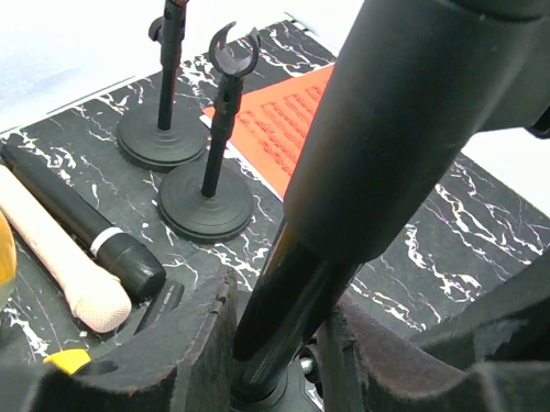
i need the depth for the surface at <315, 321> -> approximately 11.4 cm
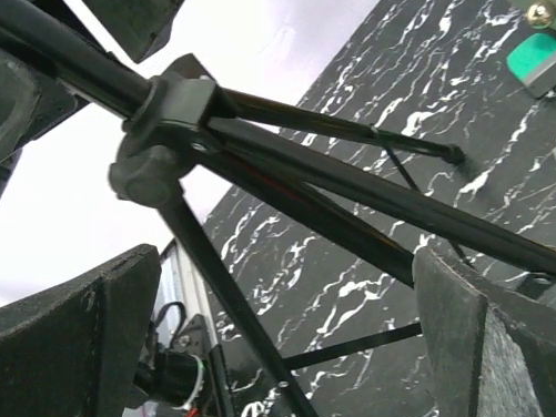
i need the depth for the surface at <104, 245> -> approximately 83.1 cm
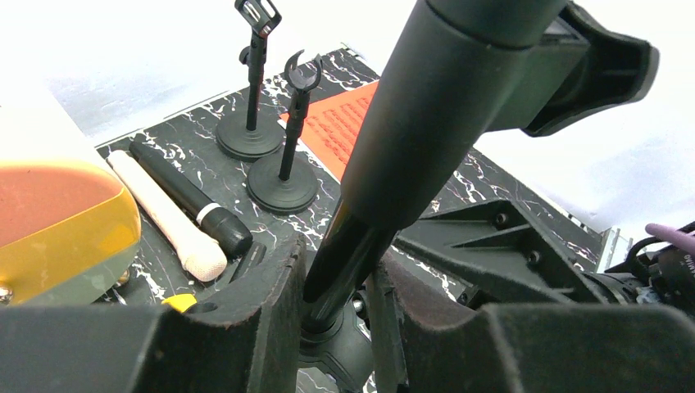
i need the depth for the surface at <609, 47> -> approximately 8.2 cm
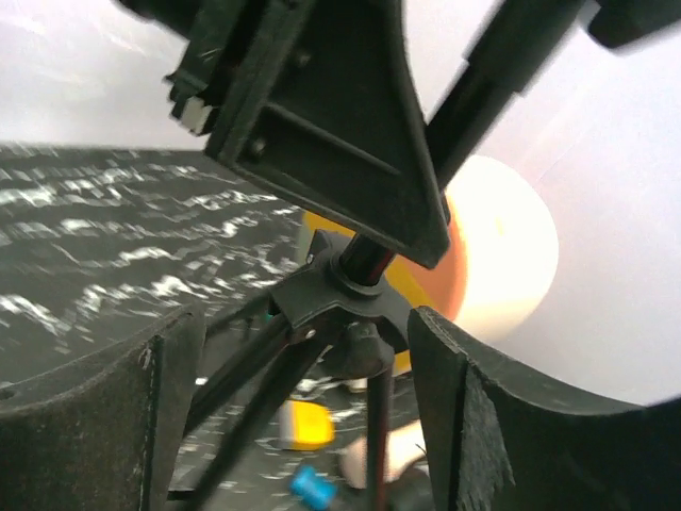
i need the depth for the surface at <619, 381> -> approximately 53.9 cm
